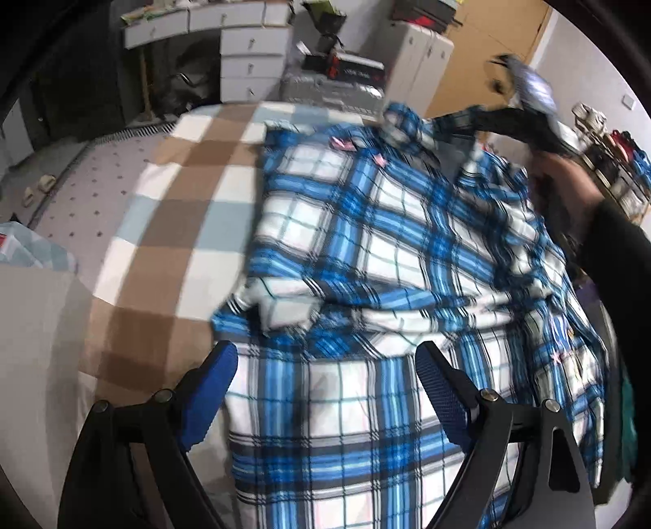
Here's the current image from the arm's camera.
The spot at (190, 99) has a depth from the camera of 107cm.
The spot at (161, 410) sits 6cm from the camera.
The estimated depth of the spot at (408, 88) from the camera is 104cm.
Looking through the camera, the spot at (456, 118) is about 22cm away.
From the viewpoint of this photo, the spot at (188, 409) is 7cm away.
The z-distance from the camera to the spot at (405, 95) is 108cm.
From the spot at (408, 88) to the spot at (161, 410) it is 156cm.
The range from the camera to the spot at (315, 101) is 99cm.
